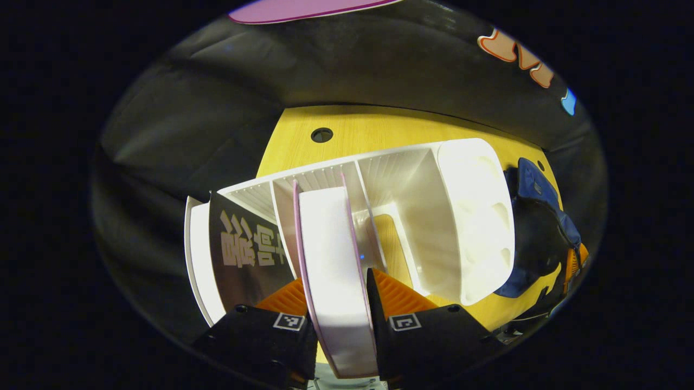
When pixel (217,170) and pixel (454,85) are compared by camera distance, the farther is pixel (217,170).
Going straight from pixel (377,223) to pixel (423,111) covers 0.38 metres.
Pixel (477,144) appears at a camera distance of 0.16 metres.
The real-world distance between pixel (454,85) and pixel (453,242) is approximately 0.35 metres.
